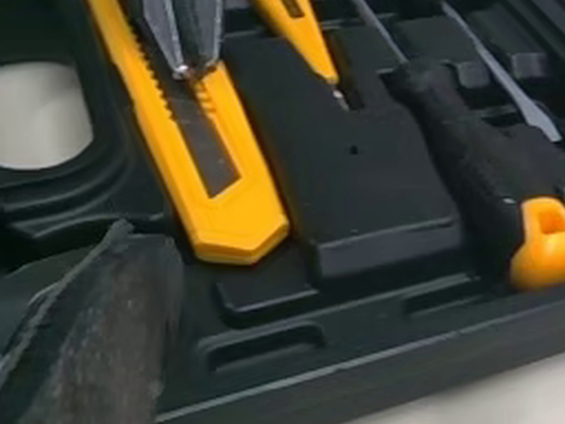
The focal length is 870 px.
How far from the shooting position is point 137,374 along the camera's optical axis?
89 millimetres

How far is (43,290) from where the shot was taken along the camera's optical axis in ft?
0.258

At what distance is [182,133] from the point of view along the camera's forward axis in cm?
22.8

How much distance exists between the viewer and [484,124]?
0.233 metres

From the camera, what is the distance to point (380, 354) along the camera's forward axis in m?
0.176

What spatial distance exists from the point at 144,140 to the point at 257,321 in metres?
0.059

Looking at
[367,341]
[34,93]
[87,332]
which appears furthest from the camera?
[34,93]

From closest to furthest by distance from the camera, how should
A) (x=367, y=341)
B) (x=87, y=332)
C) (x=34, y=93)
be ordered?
(x=87, y=332), (x=367, y=341), (x=34, y=93)

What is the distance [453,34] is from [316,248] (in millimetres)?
103

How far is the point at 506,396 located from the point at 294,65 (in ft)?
0.374

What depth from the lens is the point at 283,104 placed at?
9.50 inches

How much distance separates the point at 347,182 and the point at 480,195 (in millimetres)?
34

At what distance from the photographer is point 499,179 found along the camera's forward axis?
21.6 centimetres

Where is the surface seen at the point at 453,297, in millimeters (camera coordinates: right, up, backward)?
(42, -21, -210)

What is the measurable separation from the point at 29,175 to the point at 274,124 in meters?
0.062

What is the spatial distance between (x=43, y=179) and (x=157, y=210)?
26 millimetres

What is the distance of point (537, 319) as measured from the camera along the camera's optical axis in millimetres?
186

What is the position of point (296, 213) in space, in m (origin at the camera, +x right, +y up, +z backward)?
(0.003, 0.000, -0.214)

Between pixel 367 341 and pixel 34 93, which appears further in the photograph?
pixel 34 93

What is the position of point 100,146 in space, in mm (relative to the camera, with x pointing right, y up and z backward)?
(-44, 16, -221)

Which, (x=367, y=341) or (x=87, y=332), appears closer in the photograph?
(x=87, y=332)

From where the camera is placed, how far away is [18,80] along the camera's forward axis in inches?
10.84
